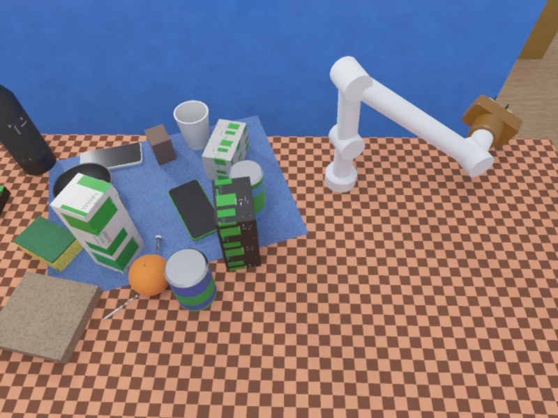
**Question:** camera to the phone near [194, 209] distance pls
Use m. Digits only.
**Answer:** 0.868

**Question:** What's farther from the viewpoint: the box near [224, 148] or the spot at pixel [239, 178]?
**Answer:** box near [224, 148]

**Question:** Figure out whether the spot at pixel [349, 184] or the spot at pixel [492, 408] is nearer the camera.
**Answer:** spot at pixel [492, 408]

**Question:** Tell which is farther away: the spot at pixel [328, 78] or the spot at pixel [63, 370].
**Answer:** spot at pixel [328, 78]

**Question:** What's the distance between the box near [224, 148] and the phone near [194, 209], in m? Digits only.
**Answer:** 0.146

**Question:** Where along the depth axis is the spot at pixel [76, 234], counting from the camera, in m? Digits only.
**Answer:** 0.709

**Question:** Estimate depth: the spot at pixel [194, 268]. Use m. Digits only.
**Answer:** 0.672

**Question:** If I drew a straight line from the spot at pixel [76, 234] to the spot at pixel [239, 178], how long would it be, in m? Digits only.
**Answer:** 0.301

